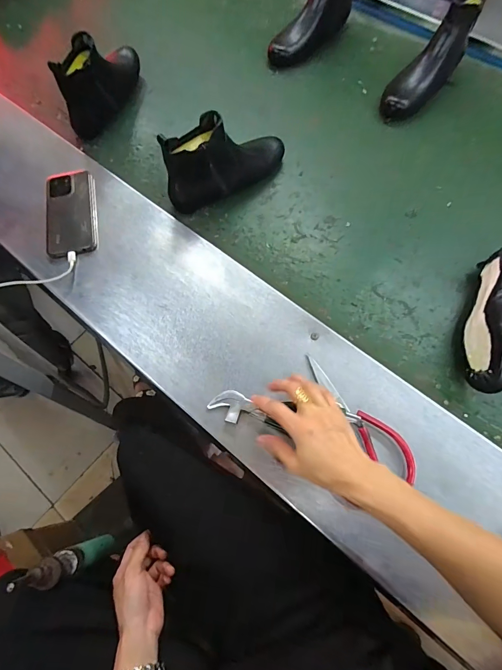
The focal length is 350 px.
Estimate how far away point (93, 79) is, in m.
0.651
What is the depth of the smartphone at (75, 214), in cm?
60.6
